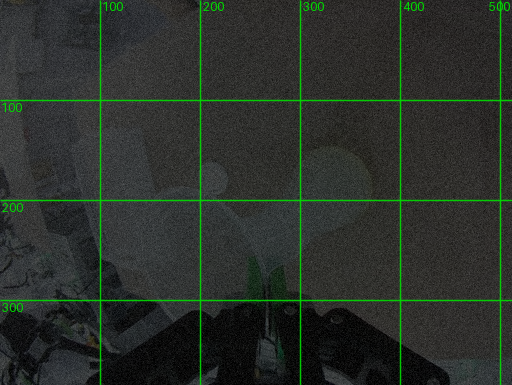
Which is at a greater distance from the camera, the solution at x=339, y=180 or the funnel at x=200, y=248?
The solution, by depth.
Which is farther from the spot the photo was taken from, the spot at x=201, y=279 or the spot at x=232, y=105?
The spot at x=232, y=105 sits farther back.
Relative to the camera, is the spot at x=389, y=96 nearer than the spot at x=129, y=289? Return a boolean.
True
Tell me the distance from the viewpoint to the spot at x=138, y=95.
Approximately 0.520 m.
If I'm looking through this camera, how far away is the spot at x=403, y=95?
Somewhere near 0.301 m.
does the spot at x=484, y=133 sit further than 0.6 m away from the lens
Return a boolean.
False
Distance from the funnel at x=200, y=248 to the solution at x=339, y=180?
Somewhere around 0.179 m.
